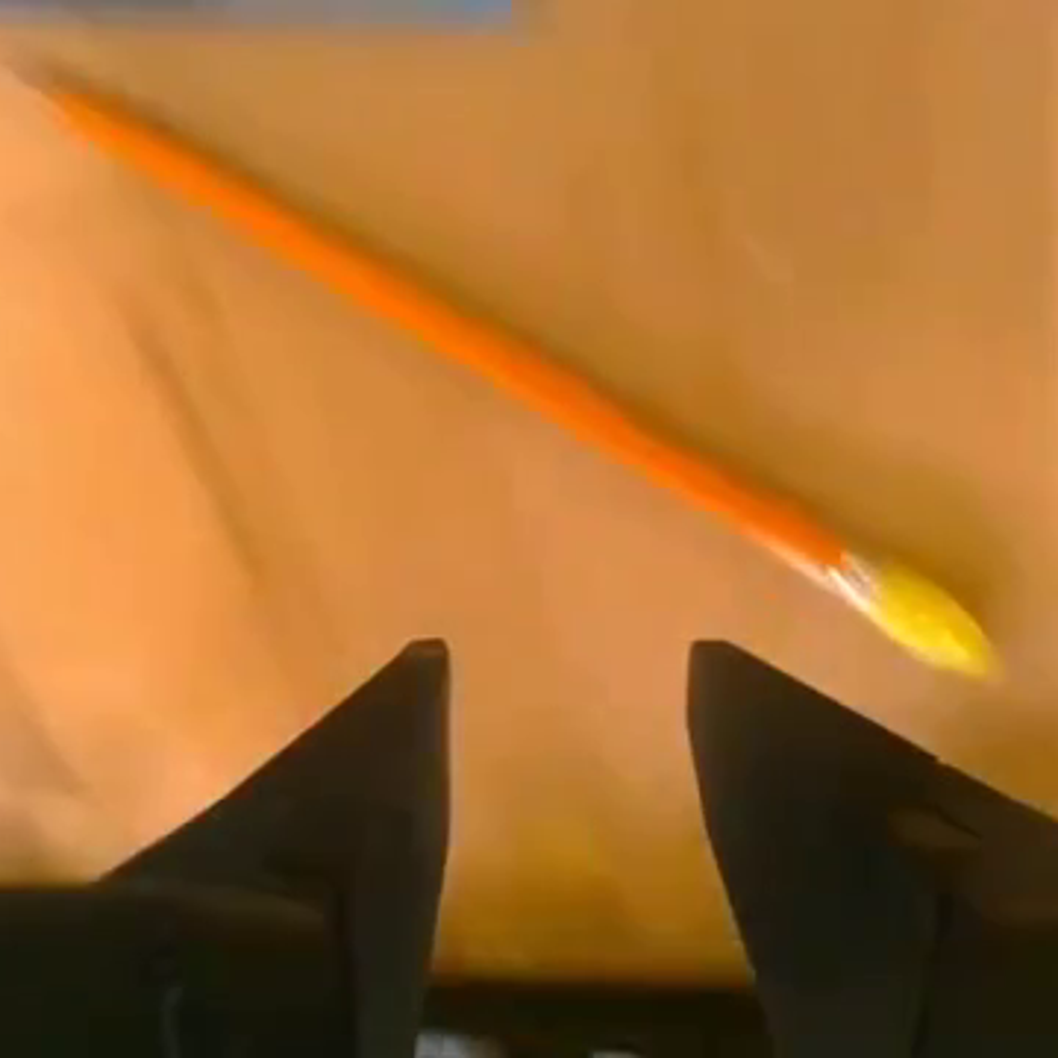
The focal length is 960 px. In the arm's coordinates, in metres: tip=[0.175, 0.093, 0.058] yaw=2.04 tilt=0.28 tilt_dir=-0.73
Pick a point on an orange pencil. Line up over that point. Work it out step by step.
Orange pencil: pixel (498, 368)
Spot straight below the gripper: (620, 478)
Offset right in the picture ≈ -0.021 m
Offset up in the picture ≈ 0.018 m
Picture right, in the arm's axes = (cos(yaw), sin(yaw)) = (cos(2.04), sin(2.04)) = (-0.452, 0.892)
Picture up, in the arm's axes = (-sin(yaw), cos(yaw)) = (-0.892, -0.452)
Move = offset right · picture right + offset up · picture up = -0.021 · (-0.452, 0.892) + 0.018 · (-0.892, -0.452) = (-0.007, -0.027) m
New position = tip + move = (0.175, 0.093) + (-0.007, -0.027) = (0.168, 0.066) m
Length of the move = √((-0.007)² + (-0.027)²) = 0.028 m
Lined up to begin with (within 0.02 m)? 0.028 ≥ 0.02, so no
